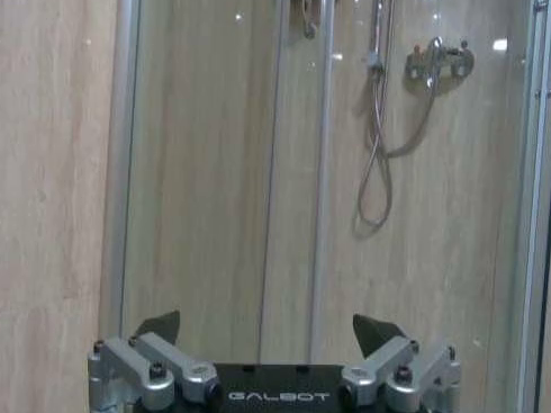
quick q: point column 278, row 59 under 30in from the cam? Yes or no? Yes
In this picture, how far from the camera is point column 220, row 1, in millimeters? 718mm, roughly.
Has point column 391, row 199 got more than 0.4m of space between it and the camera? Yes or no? Yes
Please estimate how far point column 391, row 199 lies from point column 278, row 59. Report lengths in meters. My estimate is 0.393m.
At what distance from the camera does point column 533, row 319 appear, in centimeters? Close to 80.2cm.
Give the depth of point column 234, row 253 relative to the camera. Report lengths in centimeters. It's roughly 68.4cm from the lens.
